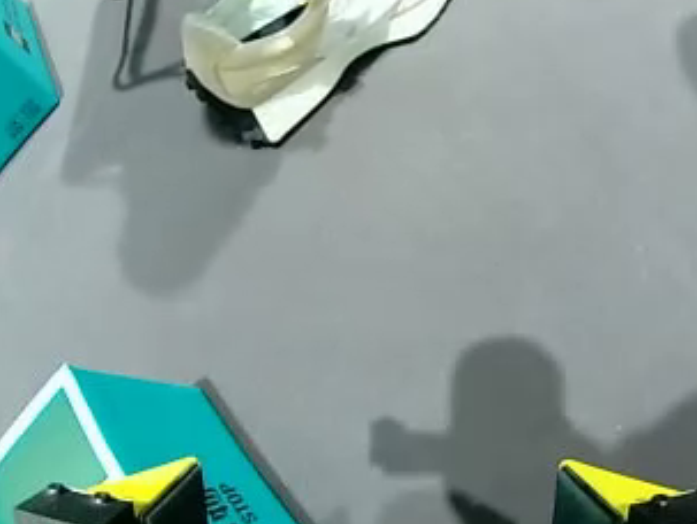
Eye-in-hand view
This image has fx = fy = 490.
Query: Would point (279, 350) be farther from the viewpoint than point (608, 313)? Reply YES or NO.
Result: YES
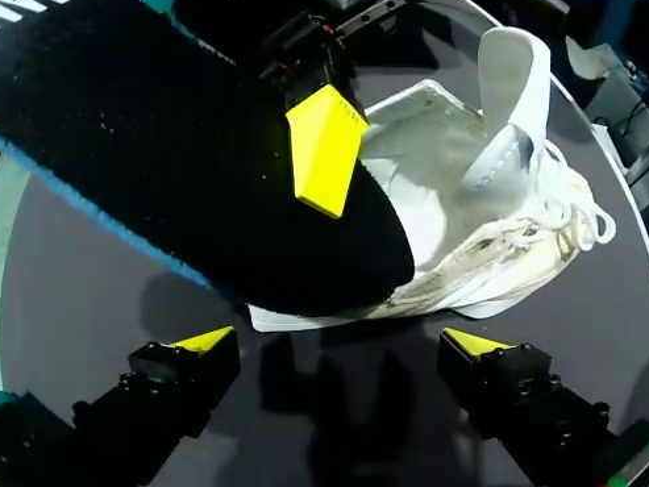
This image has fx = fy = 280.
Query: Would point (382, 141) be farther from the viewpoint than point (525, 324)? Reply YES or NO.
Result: NO
